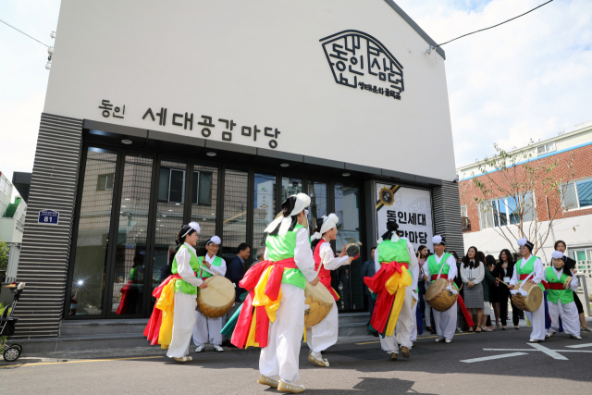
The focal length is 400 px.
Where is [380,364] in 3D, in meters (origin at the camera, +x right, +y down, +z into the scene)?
(1.13, 2.22, 5.37)

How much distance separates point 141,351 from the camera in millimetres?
6285

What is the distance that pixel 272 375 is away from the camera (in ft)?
12.9

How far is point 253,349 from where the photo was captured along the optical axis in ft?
22.0

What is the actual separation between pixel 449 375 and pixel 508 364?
1086mm

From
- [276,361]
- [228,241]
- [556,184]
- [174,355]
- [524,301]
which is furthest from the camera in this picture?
[556,184]

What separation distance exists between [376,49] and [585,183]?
39.1 ft

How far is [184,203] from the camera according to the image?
826 cm

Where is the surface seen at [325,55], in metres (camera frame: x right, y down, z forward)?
(0.73, -3.56, 10.07)

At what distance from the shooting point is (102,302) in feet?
23.6

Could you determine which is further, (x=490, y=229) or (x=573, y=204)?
(x=490, y=229)

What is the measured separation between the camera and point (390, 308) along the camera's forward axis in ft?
19.1

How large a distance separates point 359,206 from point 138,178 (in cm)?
548

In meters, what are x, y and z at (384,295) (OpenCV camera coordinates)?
(1.30, 1.44, 5.93)

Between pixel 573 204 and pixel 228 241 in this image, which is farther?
pixel 573 204

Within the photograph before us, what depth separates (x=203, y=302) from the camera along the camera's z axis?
577cm

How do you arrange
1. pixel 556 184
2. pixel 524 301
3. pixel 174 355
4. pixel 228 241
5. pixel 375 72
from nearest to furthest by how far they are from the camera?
pixel 174 355 → pixel 524 301 → pixel 228 241 → pixel 375 72 → pixel 556 184

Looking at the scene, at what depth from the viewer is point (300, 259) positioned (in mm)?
3945

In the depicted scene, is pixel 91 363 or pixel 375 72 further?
pixel 375 72

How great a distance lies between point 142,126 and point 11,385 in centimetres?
473

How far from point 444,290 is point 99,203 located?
6.54 metres

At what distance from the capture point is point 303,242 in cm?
401

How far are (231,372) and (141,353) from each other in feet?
7.24
